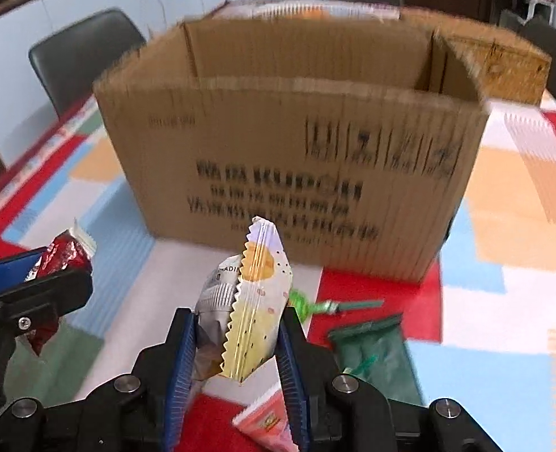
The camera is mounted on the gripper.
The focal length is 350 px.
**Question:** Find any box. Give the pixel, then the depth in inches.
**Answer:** x=298, y=151, 7.3 in

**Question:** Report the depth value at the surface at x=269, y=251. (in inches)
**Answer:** about 4.4 in

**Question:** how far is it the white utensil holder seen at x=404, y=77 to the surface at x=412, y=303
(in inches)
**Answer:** no white utensil holder in this image

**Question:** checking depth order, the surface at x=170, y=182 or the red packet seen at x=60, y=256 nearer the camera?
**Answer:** the red packet seen at x=60, y=256

